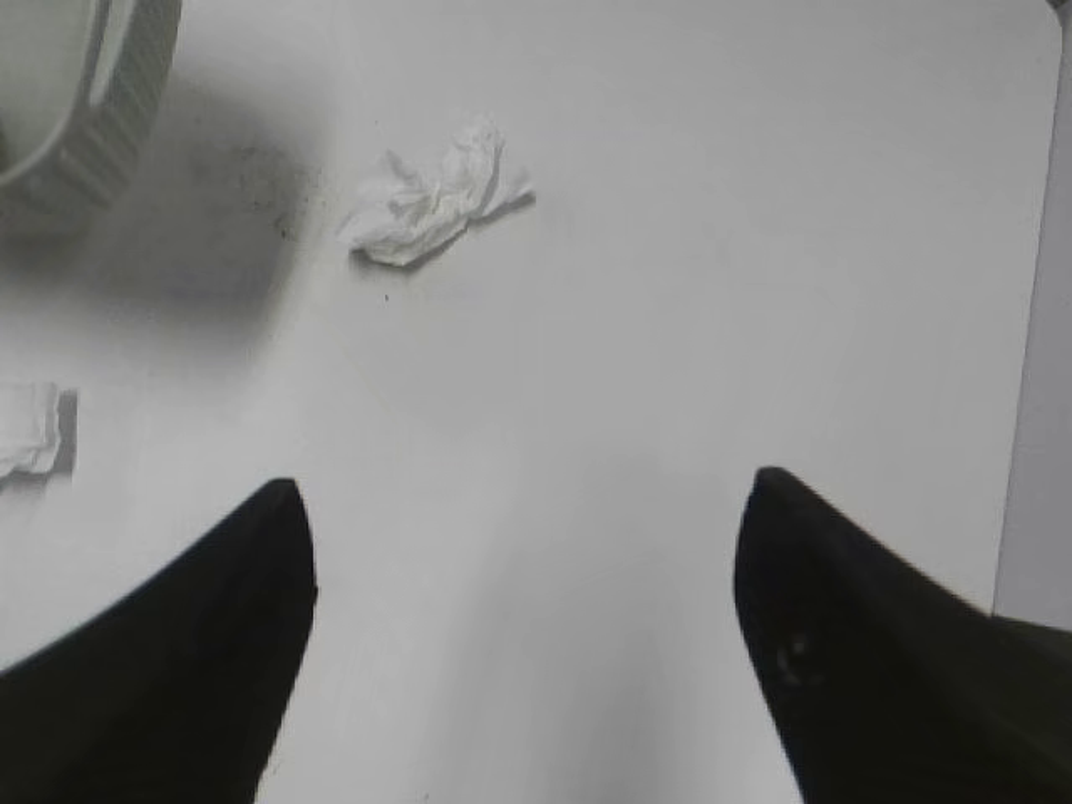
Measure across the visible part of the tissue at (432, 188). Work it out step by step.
Actual span ≈ 9.4 cm
Opposite edges: (341, 241), (505, 147)
Span in the image = sqrt((505 - 341)^2 + (241 - 147)^2) = 189 px
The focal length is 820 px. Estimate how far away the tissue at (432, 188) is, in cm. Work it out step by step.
Depth = focal length * actual span / span in the image = 820 * 9.4 / 189 = 40.8 cm
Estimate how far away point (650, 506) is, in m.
0.421
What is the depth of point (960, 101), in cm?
49.7
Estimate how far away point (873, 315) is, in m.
0.465
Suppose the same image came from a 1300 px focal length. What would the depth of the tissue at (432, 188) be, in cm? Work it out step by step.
Depth = focal length * actual span / span in the image = 1300 * 9.4 / 189 = 64.7 cm
